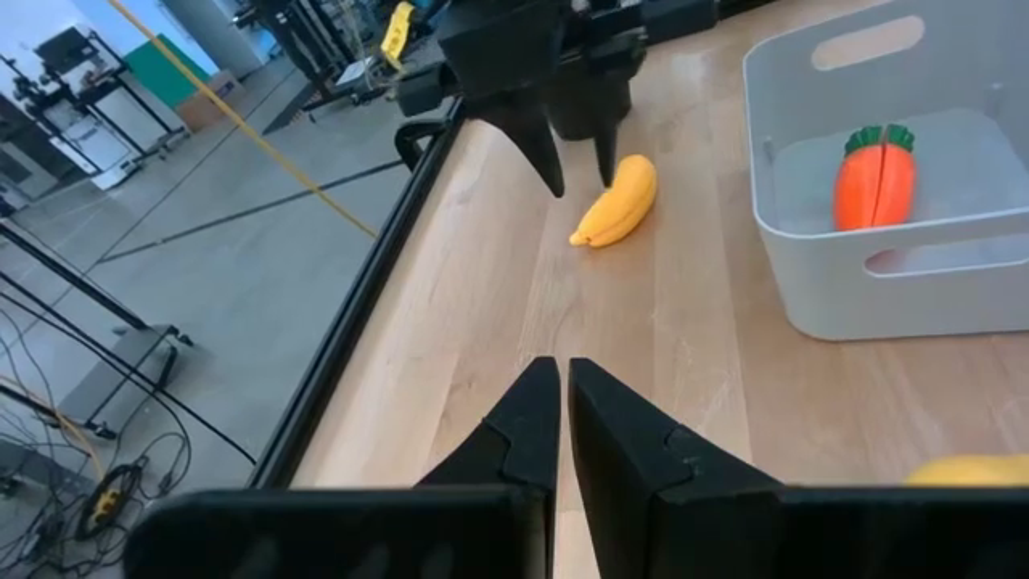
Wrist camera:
Query: Listing the carrot and the banana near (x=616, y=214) by position from left to right, someone accidentally reversed the order. Which ended up last, the carrot or the banana?
1: the carrot
2: the banana
Result: 2
Query: If the banana tows the carrot behind it, which way is the pair heading in the image, left or right?
1: right
2: left
Result: 2
